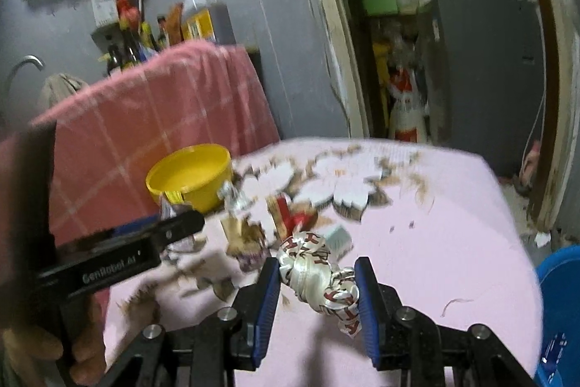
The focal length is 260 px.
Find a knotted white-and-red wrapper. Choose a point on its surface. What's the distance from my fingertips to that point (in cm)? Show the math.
Where the fingertips would meet: at (316, 272), depth ≈ 12.9 cm
Knotted white-and-red wrapper: at (320, 284), depth ≈ 11.1 cm
Forward = object depth − fingertip depth = 11.1 − 12.9 = -1.8 cm
Right of the fingertips ≈ 0.1 cm
Down from the fingertips ≈ 0.0 cm
Straight-line distance = √(forward² + right² + down²) = √((-1.8)² + 0.1² + 0.0²) = 1.8 cm
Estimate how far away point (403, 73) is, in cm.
134.3
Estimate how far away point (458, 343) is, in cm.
6.3
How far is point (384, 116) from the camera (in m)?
1.501
